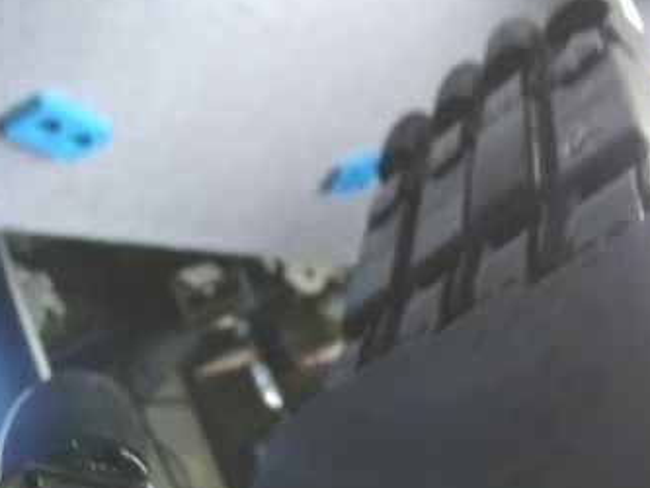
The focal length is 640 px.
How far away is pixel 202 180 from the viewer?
427 millimetres

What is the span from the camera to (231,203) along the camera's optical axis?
1.569 feet

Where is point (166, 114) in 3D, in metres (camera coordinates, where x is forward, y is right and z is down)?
(0.347, -0.081, -0.068)

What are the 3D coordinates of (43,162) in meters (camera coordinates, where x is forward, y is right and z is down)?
(0.342, -0.139, -0.041)

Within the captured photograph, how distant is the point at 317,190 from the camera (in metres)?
0.523

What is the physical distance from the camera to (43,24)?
260 mm

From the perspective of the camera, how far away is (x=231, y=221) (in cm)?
50.5

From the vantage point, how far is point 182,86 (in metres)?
0.331

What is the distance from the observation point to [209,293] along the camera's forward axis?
1680 mm

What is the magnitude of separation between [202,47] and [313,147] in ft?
0.504

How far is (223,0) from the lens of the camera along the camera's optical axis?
11.30 inches

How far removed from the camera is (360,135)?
467 millimetres

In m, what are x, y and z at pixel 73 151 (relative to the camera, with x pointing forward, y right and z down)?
(0.328, -0.120, -0.045)
